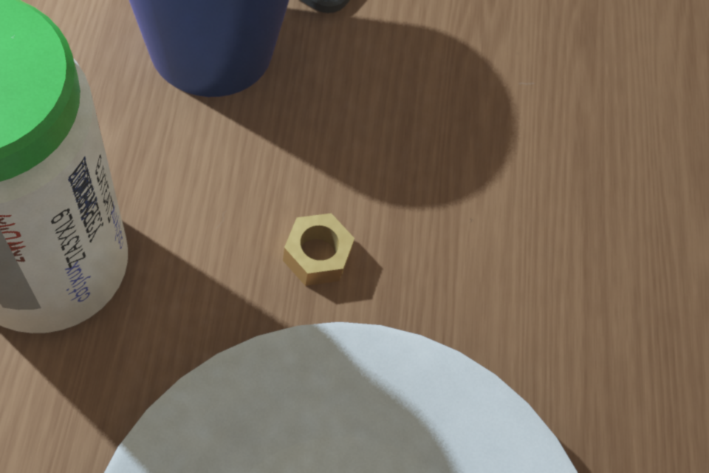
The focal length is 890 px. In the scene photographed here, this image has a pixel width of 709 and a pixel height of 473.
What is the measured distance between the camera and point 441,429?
0.345 m

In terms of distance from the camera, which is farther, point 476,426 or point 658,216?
point 658,216

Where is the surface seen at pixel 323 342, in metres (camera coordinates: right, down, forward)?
(-0.012, 0.041, 0.344)

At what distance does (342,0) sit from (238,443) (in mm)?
221

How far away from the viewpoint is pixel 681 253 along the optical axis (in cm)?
40.5

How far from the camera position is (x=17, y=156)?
9.56 inches

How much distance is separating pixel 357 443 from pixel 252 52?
0.170 metres

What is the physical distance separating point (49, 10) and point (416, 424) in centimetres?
25.6

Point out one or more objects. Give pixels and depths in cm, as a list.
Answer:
- nut [325, 233]: 37.8 cm

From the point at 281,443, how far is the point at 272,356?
33mm

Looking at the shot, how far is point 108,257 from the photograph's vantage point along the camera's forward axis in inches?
13.02

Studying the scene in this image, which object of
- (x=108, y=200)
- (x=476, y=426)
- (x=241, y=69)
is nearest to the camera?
(x=108, y=200)

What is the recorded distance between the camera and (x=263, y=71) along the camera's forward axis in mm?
414

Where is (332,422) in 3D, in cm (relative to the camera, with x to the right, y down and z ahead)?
(-0.8, 7.2, 34.5)

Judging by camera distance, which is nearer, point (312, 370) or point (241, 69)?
point (312, 370)

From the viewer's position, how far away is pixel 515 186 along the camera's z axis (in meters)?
0.409

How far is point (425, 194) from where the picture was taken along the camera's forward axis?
401mm

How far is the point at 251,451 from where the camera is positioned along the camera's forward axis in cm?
33.6
